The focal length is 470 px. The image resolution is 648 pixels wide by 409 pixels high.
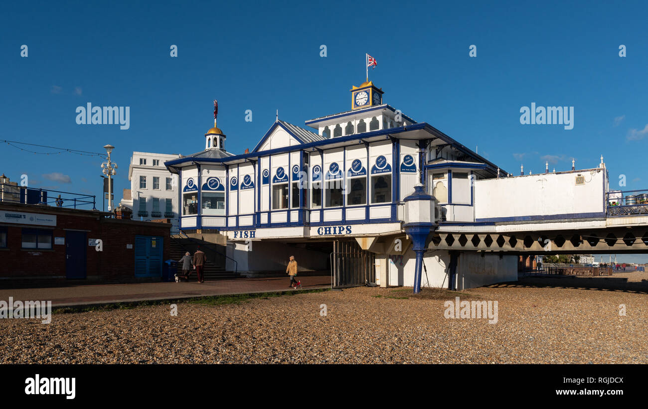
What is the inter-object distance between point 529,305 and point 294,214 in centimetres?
1222

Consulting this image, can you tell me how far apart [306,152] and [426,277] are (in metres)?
8.71

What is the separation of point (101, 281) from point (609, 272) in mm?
50583

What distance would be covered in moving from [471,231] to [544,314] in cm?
635

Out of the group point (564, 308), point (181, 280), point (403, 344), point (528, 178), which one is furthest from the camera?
point (181, 280)

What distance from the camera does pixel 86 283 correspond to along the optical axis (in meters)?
19.9

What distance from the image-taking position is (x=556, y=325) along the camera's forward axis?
38.3 ft

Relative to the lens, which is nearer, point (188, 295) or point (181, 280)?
point (188, 295)

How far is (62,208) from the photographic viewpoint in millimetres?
20016

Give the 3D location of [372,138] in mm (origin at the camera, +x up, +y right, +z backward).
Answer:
(3074, 2231, -21938)

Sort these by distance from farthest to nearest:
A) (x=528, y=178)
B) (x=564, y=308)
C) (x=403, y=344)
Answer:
(x=528, y=178), (x=564, y=308), (x=403, y=344)

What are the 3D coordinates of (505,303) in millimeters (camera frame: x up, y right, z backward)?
(-3469, 6368, -16625)

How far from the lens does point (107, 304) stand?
13.4m

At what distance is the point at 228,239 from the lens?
27.2 m

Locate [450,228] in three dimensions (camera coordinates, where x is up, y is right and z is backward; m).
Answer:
(-1.03, 5.31, -19.89)

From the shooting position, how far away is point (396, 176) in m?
21.3

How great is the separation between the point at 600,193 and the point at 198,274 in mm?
16511

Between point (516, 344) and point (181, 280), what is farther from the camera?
point (181, 280)

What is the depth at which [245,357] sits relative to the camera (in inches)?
306

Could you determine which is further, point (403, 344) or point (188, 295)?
point (188, 295)

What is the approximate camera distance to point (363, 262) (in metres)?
22.6

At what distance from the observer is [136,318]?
11.6 m
